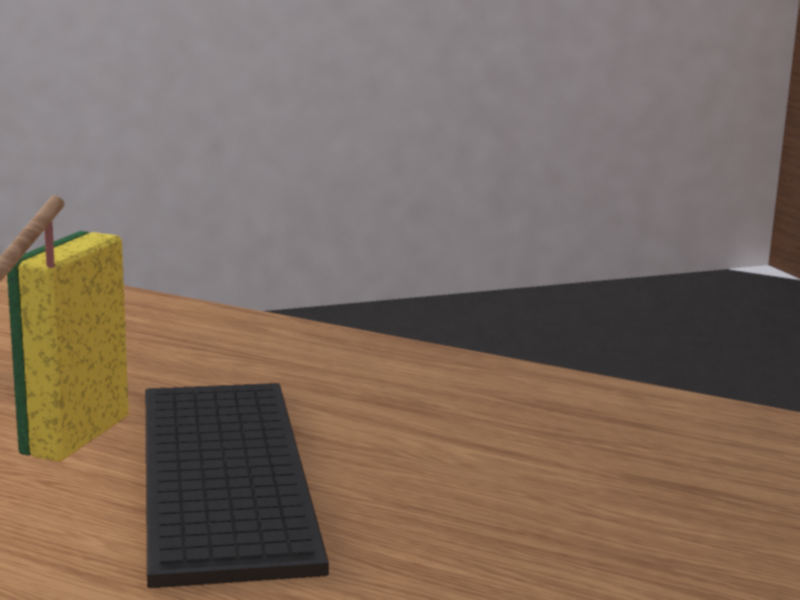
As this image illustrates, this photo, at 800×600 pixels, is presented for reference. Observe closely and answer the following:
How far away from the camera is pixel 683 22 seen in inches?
181.77

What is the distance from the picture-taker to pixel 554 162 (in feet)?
15.07

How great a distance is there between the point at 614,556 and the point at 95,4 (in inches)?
127.93

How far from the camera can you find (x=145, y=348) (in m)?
1.41

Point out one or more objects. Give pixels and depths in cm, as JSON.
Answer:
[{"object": "sponge", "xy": [68, 344], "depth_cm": 61.3}]

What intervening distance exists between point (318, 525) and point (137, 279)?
326.6 centimetres

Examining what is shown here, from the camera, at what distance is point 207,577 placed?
0.94 metres

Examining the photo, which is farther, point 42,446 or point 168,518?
point 168,518

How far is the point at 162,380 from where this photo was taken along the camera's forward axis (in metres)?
1.32

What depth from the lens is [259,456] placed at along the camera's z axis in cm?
111.2

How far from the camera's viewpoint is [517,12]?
14.355ft

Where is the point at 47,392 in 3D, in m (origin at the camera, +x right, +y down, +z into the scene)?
(-0.164, 0.043, 0.611)

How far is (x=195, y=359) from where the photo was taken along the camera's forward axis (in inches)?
54.29

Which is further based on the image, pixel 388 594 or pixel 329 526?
pixel 329 526

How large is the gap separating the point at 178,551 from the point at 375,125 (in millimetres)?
3444

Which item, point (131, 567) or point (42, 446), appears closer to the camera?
point (42, 446)

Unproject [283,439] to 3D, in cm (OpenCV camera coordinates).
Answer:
(-10.2, 12.2, 114.6)

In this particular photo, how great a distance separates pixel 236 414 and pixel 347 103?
3142 millimetres
